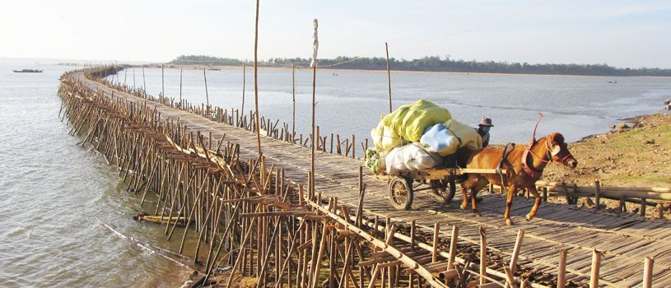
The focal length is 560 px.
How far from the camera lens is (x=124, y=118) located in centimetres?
1933

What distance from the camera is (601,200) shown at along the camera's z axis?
14625mm

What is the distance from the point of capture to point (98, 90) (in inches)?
1196

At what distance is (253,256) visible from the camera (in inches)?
416

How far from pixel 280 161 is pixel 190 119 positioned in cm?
1051

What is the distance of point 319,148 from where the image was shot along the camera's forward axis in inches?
604

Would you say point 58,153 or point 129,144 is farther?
point 58,153

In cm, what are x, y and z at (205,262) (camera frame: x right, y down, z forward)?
(-266, 243, 1142)

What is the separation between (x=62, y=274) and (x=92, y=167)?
1061cm

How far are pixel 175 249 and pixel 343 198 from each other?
15.1ft

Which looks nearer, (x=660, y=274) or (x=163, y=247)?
(x=660, y=274)

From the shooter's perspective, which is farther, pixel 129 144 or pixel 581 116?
pixel 581 116

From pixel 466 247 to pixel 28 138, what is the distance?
87.9ft

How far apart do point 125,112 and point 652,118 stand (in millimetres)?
34634

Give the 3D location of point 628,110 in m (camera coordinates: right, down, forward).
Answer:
(26.47, -3.01, 50.41)

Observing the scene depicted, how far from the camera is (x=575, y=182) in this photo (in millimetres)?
17234

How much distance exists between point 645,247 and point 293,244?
4855 mm

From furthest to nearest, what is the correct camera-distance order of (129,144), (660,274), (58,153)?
(58,153) → (129,144) → (660,274)

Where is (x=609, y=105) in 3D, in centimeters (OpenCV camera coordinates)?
(2756, -385, 5609)

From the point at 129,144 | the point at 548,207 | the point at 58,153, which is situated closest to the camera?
the point at 548,207

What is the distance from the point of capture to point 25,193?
17172 mm

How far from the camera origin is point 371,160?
9.66 metres

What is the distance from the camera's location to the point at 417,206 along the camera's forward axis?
30.3 feet
